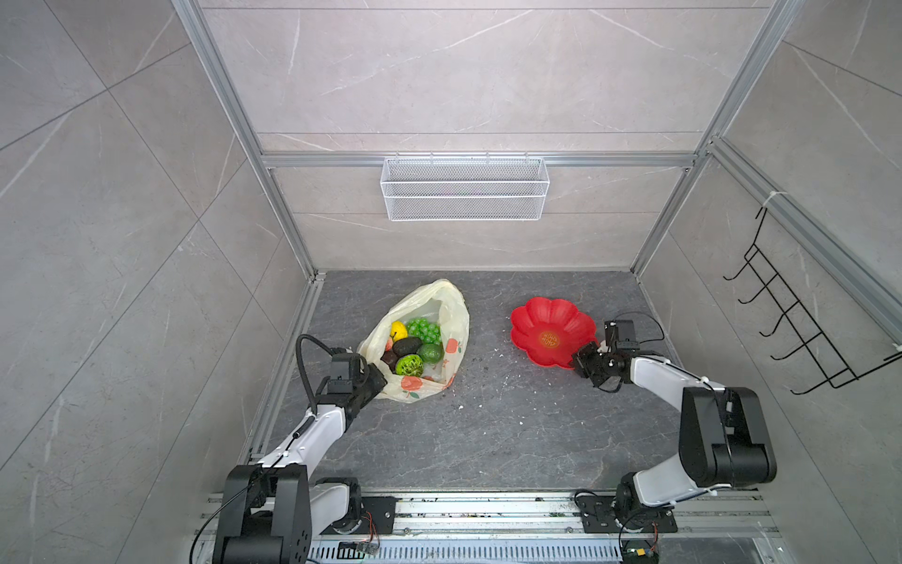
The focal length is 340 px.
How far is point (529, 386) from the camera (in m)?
0.955
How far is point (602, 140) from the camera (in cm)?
91.2
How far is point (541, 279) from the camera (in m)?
1.212
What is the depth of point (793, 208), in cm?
67.9
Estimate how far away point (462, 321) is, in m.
0.969
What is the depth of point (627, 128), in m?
0.893
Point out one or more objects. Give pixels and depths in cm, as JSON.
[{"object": "white wire mesh basket", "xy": [418, 188], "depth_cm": 91.8}, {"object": "black wire hook rack", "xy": [784, 301], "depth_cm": 72.4}]
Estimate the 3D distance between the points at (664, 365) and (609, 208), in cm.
62.6
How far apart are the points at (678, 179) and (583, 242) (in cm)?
31.7
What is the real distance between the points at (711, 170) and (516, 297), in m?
0.641
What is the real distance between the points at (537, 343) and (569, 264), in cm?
38.5
